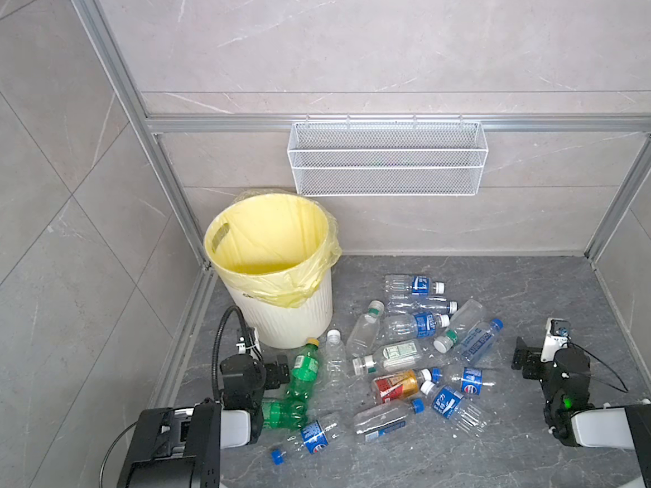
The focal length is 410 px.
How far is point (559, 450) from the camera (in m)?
0.87
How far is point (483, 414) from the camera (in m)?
0.86
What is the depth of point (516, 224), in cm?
118.6
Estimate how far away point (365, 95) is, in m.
0.90
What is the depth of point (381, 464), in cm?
84.5
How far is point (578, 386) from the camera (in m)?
0.72
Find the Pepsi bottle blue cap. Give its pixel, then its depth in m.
(314, 436), 0.827 m
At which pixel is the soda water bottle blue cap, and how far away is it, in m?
(481, 337), 0.982 m
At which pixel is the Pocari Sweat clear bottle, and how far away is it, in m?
(404, 325), 1.054 m
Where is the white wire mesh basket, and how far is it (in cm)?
(419, 168), 95.2 cm
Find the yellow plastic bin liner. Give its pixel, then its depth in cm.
(279, 247), 103.3 cm
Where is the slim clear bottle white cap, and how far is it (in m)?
(337, 376), 0.973 m
